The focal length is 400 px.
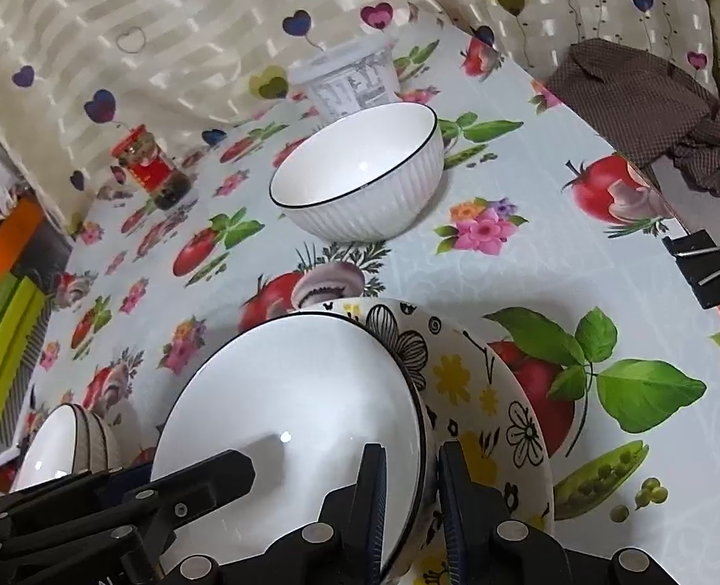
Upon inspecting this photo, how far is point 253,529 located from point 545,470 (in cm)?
12.4

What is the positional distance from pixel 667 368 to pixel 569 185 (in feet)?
0.47

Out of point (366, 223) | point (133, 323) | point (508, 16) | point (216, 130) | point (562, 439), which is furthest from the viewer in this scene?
point (216, 130)

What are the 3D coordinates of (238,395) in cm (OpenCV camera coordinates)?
(-5.5, 4.4, 16.7)

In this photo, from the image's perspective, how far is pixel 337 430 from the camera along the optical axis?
0.517ft

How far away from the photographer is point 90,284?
564mm

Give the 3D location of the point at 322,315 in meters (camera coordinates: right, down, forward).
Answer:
(-0.014, 0.008, 0.145)

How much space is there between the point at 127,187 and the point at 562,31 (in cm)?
84.4

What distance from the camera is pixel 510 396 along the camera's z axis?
0.388 ft

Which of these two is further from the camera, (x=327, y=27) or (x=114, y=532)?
(x=327, y=27)

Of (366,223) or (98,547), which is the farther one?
(366,223)

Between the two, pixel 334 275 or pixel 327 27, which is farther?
pixel 327 27

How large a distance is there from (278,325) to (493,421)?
9.0 cm

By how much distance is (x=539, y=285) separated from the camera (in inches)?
7.68

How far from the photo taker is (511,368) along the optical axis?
174 mm

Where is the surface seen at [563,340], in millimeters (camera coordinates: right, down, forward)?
(96, 21, 170)

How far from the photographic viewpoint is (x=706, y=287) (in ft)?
0.48

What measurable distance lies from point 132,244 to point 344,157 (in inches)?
16.78

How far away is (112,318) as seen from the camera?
1.397 ft

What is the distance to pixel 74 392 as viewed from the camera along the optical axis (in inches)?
14.89

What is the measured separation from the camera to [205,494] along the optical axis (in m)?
0.12

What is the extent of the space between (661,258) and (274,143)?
47.6cm

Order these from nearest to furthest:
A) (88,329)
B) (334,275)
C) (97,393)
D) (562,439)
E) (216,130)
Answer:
(562,439) < (334,275) < (97,393) < (88,329) < (216,130)
